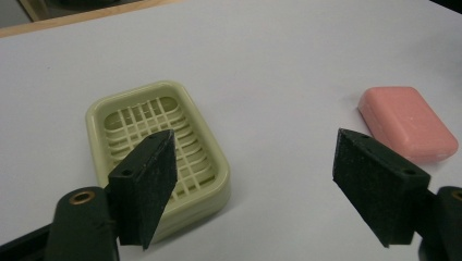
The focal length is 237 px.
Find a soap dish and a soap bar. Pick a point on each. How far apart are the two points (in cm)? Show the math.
Soap dish: at (191, 149), depth ~ 19.4 cm
Soap bar: at (409, 123), depth ~ 20.3 cm
Gap across the image ~ 18.8 cm
Depth gap = 20.3 - 19.4 = 0.9 cm
Total distance = sqrt(gap across the image**2 + depth gap**2) = sqrt(18.8**2 + 0.9**2) = 18.8 cm
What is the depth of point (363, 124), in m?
0.24
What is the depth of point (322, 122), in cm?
23.6
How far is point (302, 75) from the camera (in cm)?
27.8
